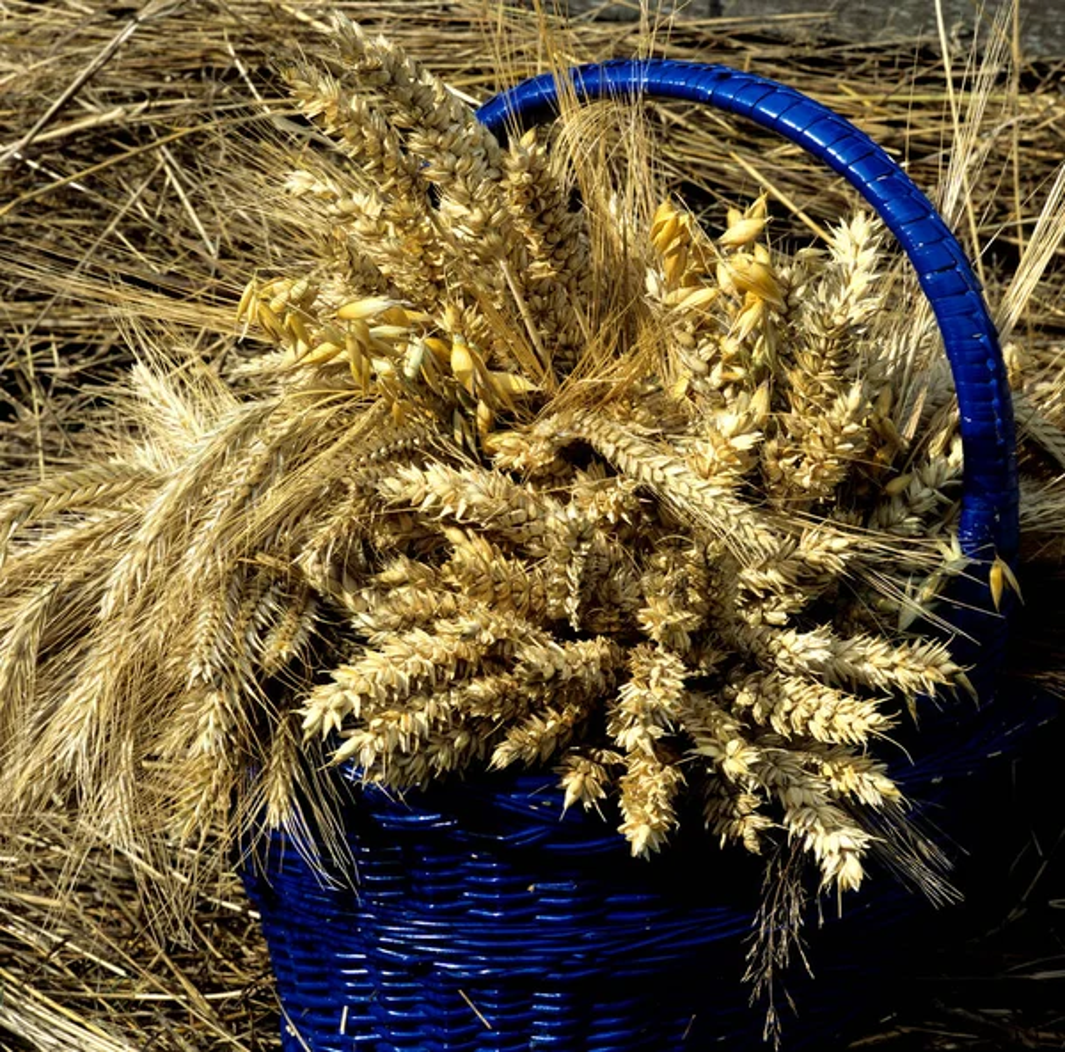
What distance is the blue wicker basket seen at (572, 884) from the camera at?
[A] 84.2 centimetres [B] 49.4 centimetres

[A]

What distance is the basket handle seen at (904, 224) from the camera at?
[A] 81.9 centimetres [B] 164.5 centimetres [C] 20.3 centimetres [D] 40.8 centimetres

[A]

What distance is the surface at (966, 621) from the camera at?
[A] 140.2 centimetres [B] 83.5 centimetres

[B]

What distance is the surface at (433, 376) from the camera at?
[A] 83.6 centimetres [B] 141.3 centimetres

[A]

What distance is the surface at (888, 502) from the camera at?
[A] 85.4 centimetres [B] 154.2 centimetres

[A]

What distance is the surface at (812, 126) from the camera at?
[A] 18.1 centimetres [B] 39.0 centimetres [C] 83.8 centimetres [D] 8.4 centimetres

[C]

